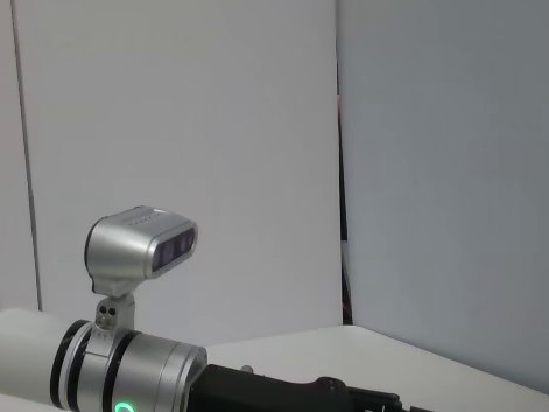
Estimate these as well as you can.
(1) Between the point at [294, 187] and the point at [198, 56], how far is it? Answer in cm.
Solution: ~20.6cm
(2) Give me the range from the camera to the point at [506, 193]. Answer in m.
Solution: About 0.708m from the camera.
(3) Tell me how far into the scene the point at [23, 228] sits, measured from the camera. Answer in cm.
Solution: 76.2cm or so.
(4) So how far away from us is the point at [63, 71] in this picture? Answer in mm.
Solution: 765mm from the camera.
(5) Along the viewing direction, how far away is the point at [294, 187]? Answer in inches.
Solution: It's about 36.1in away.
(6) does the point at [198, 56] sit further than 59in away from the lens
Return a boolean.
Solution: False
